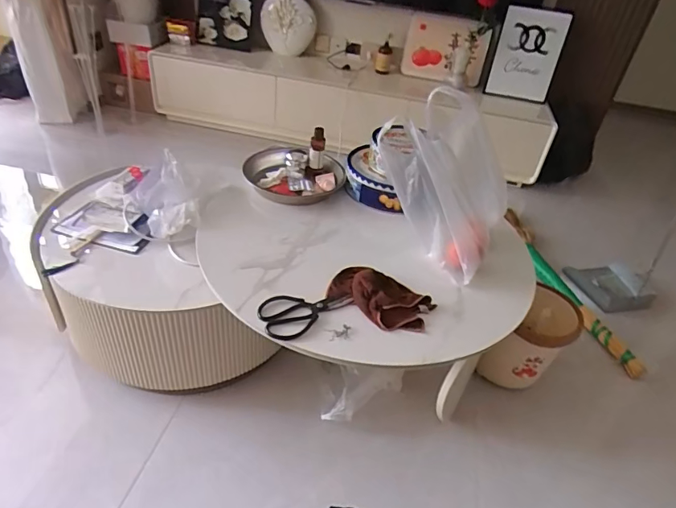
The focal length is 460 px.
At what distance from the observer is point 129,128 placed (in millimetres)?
2229

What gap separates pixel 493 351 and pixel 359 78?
175.2 cm

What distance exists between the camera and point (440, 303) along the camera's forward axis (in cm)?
97.2

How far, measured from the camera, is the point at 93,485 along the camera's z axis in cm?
102.4

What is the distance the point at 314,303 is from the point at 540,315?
0.637 metres

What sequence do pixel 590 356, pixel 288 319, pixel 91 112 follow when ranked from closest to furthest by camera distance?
pixel 288 319 < pixel 590 356 < pixel 91 112

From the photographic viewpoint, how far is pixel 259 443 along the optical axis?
111.7 centimetres

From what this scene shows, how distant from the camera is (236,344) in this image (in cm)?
111.7

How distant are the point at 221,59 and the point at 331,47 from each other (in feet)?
2.292

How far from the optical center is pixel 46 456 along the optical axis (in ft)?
3.442

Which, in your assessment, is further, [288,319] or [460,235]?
[460,235]

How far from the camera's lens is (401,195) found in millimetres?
1182

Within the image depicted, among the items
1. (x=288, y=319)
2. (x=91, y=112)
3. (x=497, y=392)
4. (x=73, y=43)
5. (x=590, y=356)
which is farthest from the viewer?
(x=91, y=112)

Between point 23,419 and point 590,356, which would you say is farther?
point 590,356

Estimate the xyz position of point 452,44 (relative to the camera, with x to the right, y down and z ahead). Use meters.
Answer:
(0.601, -1.093, 2.400)

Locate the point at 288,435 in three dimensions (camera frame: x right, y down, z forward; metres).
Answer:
(-0.120, 0.443, 1.126)

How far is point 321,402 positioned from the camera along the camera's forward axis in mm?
1162

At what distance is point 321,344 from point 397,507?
474 mm

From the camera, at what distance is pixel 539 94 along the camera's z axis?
7.459ft

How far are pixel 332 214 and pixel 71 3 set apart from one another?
1.509 meters

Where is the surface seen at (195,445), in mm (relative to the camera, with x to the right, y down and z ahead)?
(-341, 459, 1101)

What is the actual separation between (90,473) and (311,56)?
210.7 cm
